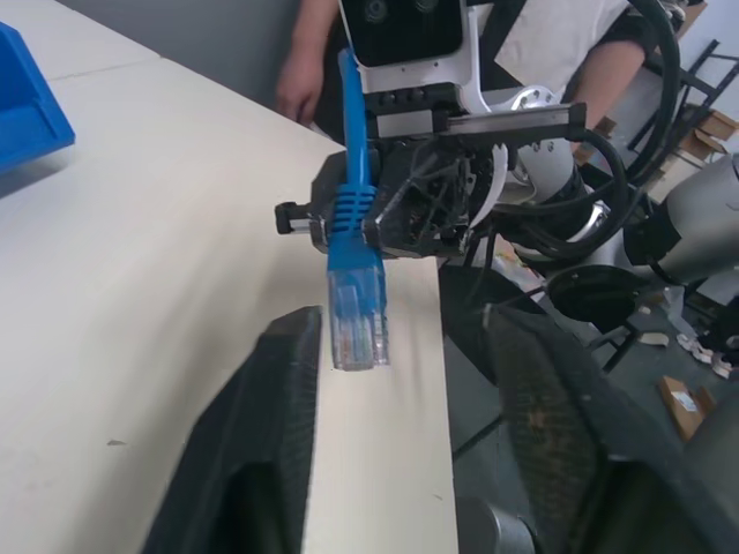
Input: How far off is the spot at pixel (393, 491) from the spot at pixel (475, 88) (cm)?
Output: 19.3 cm
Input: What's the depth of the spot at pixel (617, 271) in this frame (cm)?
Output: 33.4 cm
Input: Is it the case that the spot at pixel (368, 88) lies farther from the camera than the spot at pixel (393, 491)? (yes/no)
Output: no
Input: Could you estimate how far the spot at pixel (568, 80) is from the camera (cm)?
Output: 83.9 cm
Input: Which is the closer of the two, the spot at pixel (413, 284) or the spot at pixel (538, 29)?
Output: the spot at pixel (413, 284)
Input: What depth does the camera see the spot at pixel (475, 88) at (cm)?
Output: 17.5 cm
